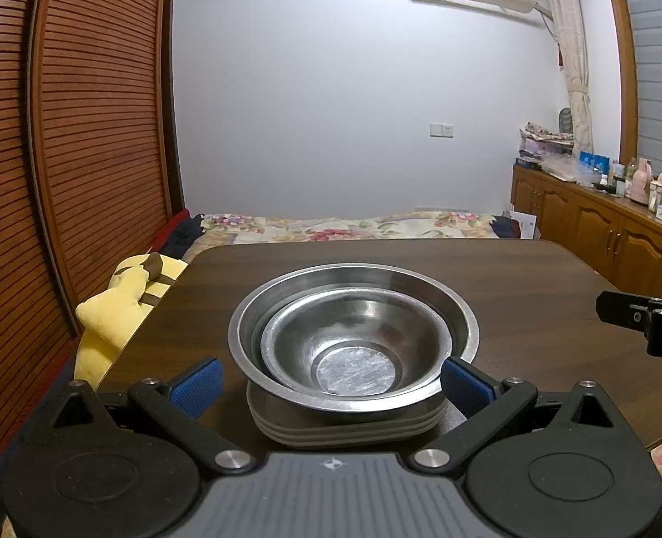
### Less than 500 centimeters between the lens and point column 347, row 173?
Yep.

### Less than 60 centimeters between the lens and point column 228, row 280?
Yep.

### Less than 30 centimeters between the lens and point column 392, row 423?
Yep.

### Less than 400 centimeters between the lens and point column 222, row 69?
Yep.

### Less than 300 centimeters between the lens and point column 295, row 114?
Yep.

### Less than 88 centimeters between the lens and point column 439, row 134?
Nope.

